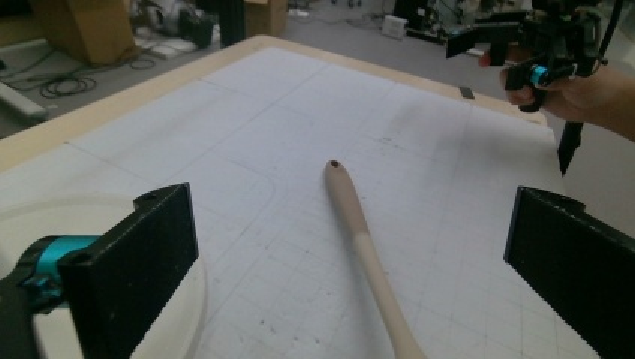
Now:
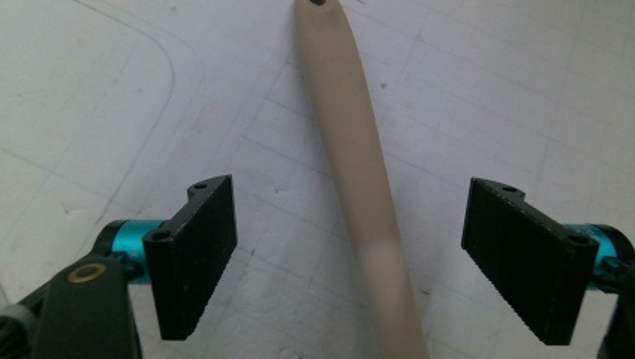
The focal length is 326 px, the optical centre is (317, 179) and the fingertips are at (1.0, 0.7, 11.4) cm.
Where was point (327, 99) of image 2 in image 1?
[340, 194]
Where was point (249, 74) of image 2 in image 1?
[306, 190]
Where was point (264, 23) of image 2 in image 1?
[312, 173]
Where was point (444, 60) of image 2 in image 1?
[391, 191]
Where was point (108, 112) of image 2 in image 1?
[246, 199]
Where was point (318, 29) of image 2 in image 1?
[336, 173]
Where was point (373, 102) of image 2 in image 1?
[360, 203]
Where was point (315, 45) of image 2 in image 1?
[335, 178]
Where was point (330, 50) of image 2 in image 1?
[341, 179]
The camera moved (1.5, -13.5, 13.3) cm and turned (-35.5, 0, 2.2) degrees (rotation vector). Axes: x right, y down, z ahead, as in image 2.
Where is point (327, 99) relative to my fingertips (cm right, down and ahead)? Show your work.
Match in image 1: (340, 194)
Lens distortion: small
Corrected for the turn = (340, 194) rotated by (35.5, 0, -2.2) degrees = (341, -33)
Parallax in y = -33 - 99 = -132 px
Pixels from centre = -33 - 179 = -212 px
Depth = (focal length * move down - pixels from centre * move ahead) / parallax = (326 * (-13.5) - (-212) * 13.3) / (-132) = (-4401 - (-2819.6)) / (-132) = -1581.4 / (-132) = 12.0 cm
Right of the camera = (x - centre x) * depth / focal length = (327 - 317) * 12.0 / 326 = 0.4 cm
Down from the camera = (y - centre y) * depth / focal length = (99 - 179) * 12.0 / 326 = -2.9 cm
Offset = (right, down, depth) - fingertips = (0.4, -2.9, 12.0) - (1.0, 0.7, 11.4) = (-0.6, -3.6, 0.6) cm
Between the fingers? no
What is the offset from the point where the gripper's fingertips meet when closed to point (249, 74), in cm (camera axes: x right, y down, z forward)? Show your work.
Match in image 1: (306, 190)
Lens distortion: small
Corrected for the turn = (306, 190) rotated by (35.5, 0, -2.2) degrees = (300, -37)
Parallax in y = -37 - 74 = -111 px
Pixels from centre = -37 - 179 = -216 px
Depth = (focal length * move down - pixels from centre * move ahead) / parallax = (326 * (-13.5) - (-216) * 13.3) / (-111) = (-4401 - (-2872.8)) / (-111) = -1528.2 / (-111) = 13.8 cm
Right of the camera = (x - centre x) * depth / focal length = (249 - 317) * 13.8 / 326 = -2.9 cm
Down from the camera = (y - centre y) * depth / focal length = (74 - 179) * 13.8 / 326 = -4.4 cm
Offset = (right, down, depth) - fingertips = (-2.9, -4.4, 13.8) - (1.0, 0.7, 11.4) = (-3.9, -5.1, 2.4) cm
Between the fingers? no
